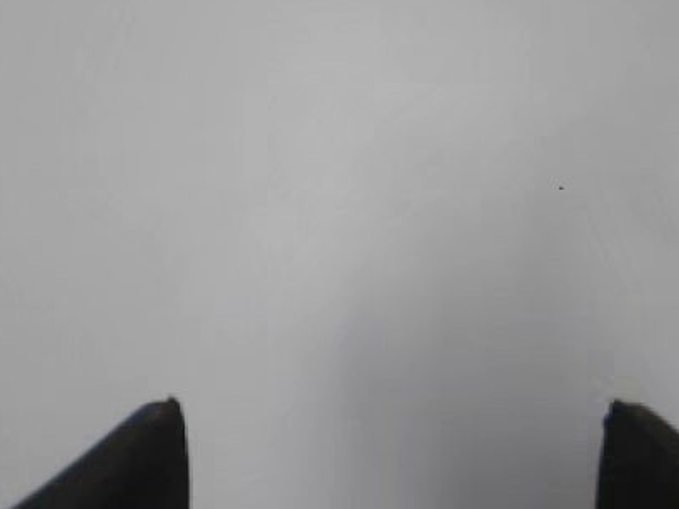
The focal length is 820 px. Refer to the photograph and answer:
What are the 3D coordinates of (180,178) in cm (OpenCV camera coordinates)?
(-6.7, -3.2, 34.8)

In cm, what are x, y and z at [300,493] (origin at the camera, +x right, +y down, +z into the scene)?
(-1.6, 10.0, 34.6)

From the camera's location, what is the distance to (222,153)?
34.8 centimetres

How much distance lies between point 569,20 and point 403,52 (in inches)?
2.84

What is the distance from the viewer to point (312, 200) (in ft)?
1.139

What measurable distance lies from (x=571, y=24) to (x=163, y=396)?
23.3 centimetres

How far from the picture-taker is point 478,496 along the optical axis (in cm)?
34.4

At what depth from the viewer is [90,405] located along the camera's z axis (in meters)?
0.348

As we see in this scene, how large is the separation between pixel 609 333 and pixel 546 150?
0.269 feet

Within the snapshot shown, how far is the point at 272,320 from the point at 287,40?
119mm

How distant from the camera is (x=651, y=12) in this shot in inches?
13.54

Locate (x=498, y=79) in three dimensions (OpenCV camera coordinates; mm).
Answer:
(68, -75, 345)

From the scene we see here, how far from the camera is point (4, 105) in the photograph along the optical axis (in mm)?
350

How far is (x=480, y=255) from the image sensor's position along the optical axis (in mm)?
345

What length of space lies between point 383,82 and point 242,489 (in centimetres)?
18.1

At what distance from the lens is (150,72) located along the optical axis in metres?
0.349

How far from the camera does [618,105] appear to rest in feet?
1.129

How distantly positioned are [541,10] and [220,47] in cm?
13.7
